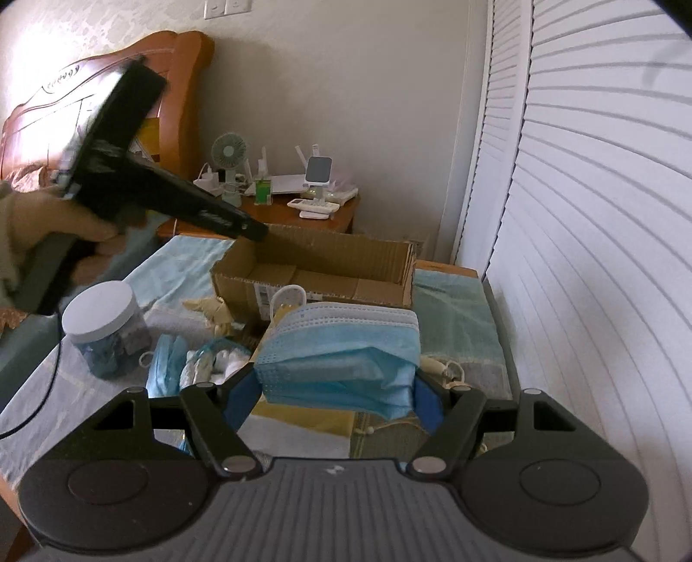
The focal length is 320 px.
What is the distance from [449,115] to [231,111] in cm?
71.0

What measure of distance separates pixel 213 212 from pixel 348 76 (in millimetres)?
880

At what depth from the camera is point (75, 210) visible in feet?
0.46

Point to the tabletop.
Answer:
(463,329)

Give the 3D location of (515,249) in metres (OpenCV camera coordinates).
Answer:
(0.256, -0.069, 0.403)

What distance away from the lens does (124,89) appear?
0.12 metres

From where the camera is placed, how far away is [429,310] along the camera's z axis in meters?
0.41

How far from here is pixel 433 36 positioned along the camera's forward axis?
0.69m

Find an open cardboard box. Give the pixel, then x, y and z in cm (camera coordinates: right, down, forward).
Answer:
[320, 264], at (-2.0, -4.8, 46.4)

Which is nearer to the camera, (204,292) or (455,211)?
(204,292)

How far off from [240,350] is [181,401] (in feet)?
0.81

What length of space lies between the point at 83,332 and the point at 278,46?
3.250 ft

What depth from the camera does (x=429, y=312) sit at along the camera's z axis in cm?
40.9

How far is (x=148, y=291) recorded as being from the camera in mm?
436

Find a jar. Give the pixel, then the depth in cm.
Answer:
(106,329), 27.0 cm

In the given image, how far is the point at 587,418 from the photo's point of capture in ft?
0.60

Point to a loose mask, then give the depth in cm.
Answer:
(167, 363), 27.5 cm

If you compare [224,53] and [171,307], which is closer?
[171,307]

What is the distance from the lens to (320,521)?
0.136ft

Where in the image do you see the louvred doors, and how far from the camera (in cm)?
(584, 216), 22.9 cm

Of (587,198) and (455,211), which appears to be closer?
(587,198)

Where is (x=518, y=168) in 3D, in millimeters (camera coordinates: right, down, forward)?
(279, -195, 405)
